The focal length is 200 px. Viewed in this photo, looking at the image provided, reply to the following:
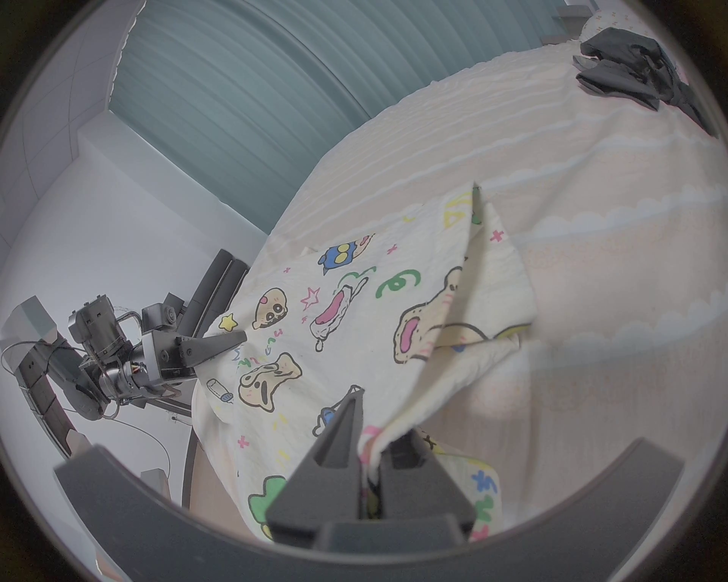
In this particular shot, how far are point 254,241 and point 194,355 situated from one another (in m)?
2.230

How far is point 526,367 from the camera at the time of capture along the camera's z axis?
2.89 inches

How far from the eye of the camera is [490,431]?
70mm

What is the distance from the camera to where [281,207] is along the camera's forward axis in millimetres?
1839

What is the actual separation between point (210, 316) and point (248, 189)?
1.278 m

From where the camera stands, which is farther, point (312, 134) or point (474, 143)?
point (312, 134)

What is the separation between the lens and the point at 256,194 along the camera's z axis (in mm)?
1690

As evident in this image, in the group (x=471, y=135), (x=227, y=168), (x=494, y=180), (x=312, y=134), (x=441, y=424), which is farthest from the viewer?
(x=227, y=168)

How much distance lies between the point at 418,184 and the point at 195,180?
95.81 inches

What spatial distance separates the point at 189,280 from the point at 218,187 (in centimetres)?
98.4

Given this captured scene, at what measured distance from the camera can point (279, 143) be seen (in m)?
1.262

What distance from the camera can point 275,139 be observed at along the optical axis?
123.0 centimetres

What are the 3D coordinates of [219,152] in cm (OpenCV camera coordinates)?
(-129.0, -124.5, 127.5)

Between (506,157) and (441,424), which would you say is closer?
(441,424)

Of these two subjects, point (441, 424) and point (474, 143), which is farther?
point (474, 143)

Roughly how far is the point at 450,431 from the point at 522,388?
4.1 cm

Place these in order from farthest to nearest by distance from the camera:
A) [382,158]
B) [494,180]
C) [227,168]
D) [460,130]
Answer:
[227,168] > [382,158] > [460,130] > [494,180]

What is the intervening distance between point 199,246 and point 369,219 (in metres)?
2.161

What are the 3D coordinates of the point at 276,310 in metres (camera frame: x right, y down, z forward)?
(-0.090, 0.020, 0.193)

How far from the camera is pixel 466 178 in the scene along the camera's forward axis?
169mm

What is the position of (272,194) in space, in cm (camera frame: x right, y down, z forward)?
(-89.4, -94.7, 170.3)

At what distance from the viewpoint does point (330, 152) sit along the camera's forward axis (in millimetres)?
993

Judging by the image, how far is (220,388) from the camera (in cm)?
16.8
